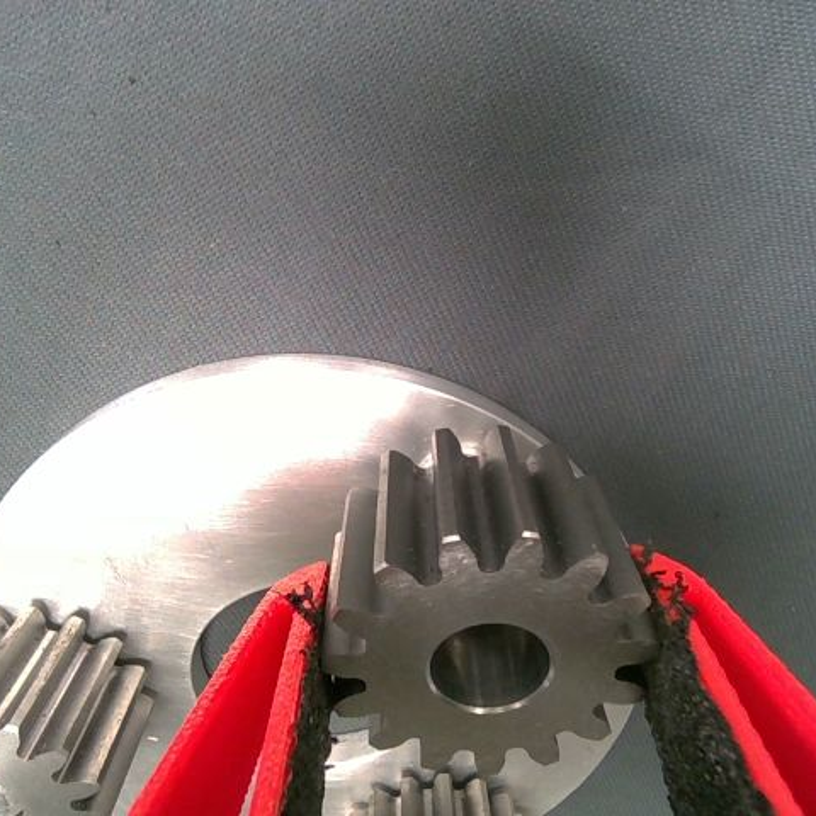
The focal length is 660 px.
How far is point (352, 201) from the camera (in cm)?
10.5
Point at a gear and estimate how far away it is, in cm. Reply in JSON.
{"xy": [487, 611], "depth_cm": 7.5}
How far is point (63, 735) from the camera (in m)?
0.106
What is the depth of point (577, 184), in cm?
10.6
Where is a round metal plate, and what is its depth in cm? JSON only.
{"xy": [206, 483], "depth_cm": 11.5}
